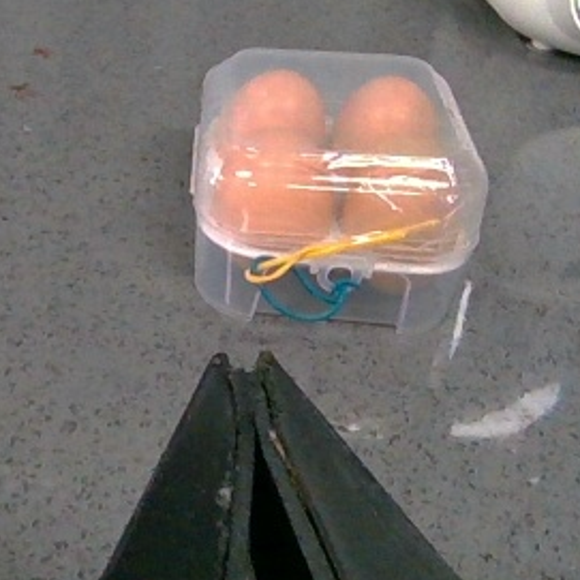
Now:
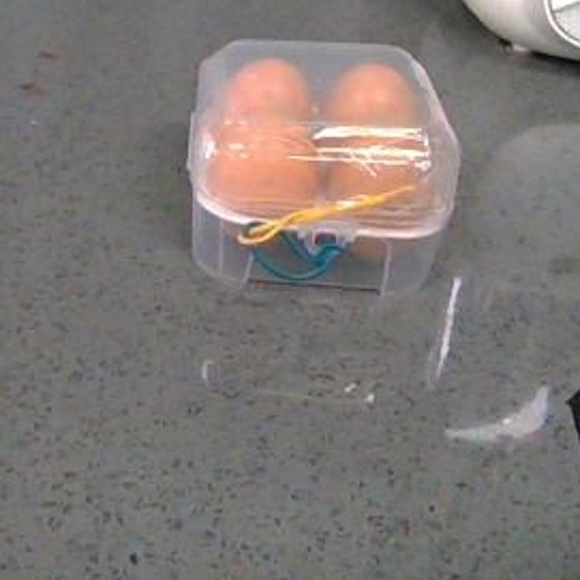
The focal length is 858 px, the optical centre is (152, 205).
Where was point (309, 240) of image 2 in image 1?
[322, 276]
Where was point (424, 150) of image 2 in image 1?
[449, 181]
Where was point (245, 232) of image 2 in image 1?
[253, 267]
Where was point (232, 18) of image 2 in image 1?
[237, 9]
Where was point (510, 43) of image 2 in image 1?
[530, 40]
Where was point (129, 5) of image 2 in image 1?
out of view
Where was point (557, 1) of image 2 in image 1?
out of view
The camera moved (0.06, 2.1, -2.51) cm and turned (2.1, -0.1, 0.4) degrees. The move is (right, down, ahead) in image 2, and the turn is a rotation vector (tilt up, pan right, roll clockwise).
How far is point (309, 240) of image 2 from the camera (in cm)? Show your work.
In image 1: (322, 276)
Lens distortion: small
Corrected for the turn = (322, 276) rotated by (-2.1, 0.1, -0.4) degrees = (325, 307)
Disparity in y = 307 - 240 = 67 px
Pixels from centre = 307 - 205 = 102 px
Depth = (focal length · move down - pixels from centre · move ahead) / disparity = (858 · 2.1 - 102 · (-2.51)) / 67 = (1801.8 - (-256.02)) / 67 = 2057.82 / 67 = 30.7 cm
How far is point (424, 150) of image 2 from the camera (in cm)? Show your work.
In image 1: (449, 181)
Lens distortion: small
Corrected for the turn = (449, 181) rotated by (-2.1, 0.1, -0.4) degrees = (450, 210)
Disparity in y = 210 - 150 = 60 px
Pixels from centre = 210 - 205 = 5 px
Depth = (focal length · move down - pixels from centre · move ahead) / disparity = (858 · 2.1 - 5 · (-2.51)) / 60 = (1801.8 - (-12.55)) / 60 = 1814.35 / 60 = 30.2 cm
